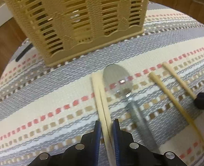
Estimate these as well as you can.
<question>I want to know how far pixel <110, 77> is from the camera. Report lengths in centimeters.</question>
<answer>15.5 centimeters</answer>
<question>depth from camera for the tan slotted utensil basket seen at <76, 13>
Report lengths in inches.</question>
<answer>4.7 inches</answer>
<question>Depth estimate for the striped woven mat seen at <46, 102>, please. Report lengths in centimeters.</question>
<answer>14.8 centimeters</answer>
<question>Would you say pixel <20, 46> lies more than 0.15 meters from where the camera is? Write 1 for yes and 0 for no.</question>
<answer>1</answer>
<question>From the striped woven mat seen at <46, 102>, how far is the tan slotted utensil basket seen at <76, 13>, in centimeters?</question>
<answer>12.2 centimeters</answer>
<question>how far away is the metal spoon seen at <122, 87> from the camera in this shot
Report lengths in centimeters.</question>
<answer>14.7 centimeters</answer>
